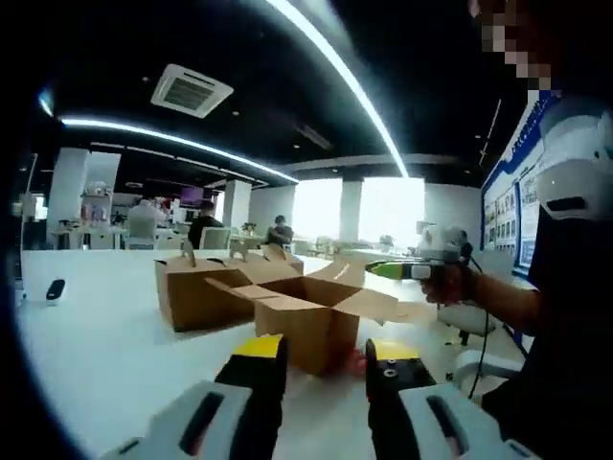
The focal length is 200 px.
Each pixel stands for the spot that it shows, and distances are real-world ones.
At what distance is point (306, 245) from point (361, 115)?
10.029ft

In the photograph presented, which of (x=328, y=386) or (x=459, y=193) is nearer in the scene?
(x=328, y=386)

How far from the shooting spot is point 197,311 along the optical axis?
232 mm

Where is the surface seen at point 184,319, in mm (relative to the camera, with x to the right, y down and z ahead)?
(-185, 97, 214)

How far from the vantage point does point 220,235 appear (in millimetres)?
2197

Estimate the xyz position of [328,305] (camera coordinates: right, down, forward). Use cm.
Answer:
(0.9, 8.2, 28.1)

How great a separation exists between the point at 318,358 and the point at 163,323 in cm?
22.9

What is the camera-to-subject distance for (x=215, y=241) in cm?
214.5

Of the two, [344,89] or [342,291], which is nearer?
[342,291]

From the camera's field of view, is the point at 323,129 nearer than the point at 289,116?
No

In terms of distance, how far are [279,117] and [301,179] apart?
2.53 metres

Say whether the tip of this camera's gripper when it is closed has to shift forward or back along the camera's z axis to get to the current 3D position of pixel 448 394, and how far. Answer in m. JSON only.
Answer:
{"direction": "back", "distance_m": 0.078}

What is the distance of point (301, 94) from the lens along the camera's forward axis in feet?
6.89

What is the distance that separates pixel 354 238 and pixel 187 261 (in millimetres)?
4612

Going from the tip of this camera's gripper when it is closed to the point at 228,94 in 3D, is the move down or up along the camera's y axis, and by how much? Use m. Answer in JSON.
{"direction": "up", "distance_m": 1.820}

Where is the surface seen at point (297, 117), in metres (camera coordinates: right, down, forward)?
(-0.375, -2.018, 2.668)

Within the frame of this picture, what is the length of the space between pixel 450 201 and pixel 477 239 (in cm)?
104.9

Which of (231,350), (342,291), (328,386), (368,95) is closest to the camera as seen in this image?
(328,386)

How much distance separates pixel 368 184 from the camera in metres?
4.65

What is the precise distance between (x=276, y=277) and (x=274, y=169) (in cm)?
506.0

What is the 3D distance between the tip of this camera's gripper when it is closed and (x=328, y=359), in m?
0.09

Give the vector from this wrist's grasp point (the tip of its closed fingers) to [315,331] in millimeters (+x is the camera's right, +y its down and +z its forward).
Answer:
(-3, 29, 57)

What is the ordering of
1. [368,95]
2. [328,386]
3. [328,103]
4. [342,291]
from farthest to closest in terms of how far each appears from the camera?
1. [328,103]
2. [368,95]
3. [342,291]
4. [328,386]

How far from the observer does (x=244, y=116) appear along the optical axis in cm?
251.1

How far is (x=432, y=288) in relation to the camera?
1.003 feet

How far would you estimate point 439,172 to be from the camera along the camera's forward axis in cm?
385.3

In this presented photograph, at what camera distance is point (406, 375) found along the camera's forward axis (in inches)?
2.53
